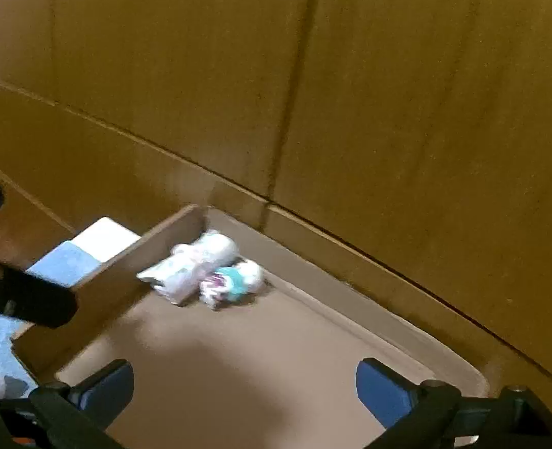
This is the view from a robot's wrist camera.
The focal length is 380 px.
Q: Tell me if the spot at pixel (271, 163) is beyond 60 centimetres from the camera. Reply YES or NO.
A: NO
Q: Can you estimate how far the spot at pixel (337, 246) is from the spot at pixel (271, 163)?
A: 7.7 centimetres
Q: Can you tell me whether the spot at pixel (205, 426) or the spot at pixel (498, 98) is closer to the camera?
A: The spot at pixel (498, 98)
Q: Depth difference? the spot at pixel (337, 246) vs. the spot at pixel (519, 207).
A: 7.4 centimetres
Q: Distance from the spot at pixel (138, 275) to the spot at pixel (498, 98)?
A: 28.4 centimetres
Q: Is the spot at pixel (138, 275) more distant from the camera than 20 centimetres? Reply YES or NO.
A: YES
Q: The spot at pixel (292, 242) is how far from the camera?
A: 29.4 centimetres
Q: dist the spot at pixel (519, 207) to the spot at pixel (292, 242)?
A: 17.0 centimetres
